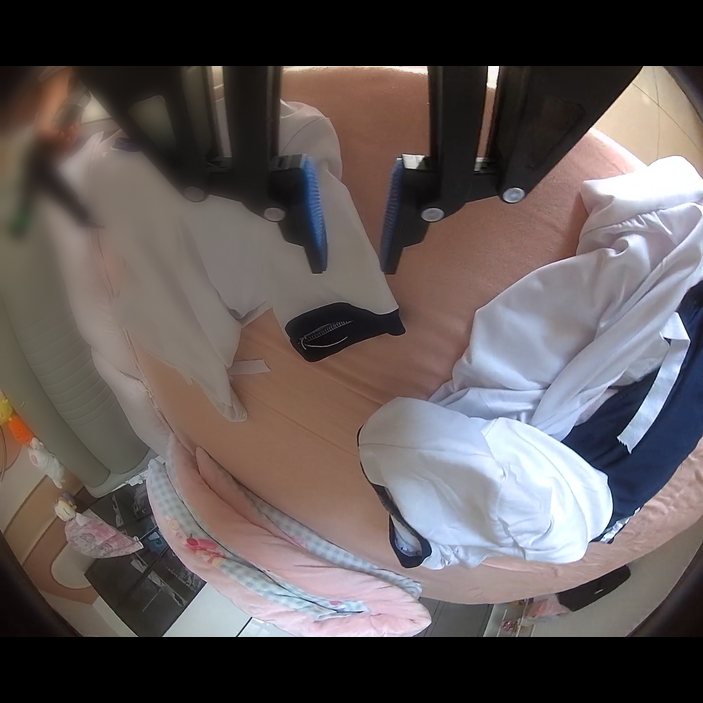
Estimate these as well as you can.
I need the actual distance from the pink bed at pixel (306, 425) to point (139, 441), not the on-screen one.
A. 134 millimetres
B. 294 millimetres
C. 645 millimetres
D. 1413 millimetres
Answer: D. 1413 millimetres
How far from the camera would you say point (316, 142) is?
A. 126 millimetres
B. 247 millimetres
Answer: A. 126 millimetres
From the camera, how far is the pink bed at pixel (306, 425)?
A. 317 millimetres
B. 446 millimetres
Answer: A. 317 millimetres
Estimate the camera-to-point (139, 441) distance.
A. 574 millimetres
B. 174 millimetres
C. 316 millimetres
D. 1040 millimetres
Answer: D. 1040 millimetres
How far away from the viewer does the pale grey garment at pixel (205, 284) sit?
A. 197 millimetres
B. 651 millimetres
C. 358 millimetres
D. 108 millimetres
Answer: A. 197 millimetres
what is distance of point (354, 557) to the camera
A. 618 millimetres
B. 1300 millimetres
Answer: A. 618 millimetres
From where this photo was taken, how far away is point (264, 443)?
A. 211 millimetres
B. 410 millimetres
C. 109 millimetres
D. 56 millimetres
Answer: B. 410 millimetres
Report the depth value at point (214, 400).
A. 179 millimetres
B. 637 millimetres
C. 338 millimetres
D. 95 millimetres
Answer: C. 338 millimetres
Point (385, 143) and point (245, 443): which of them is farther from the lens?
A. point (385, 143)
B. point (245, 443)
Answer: B. point (245, 443)
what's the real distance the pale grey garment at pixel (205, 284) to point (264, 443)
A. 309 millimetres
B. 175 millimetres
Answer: A. 309 millimetres
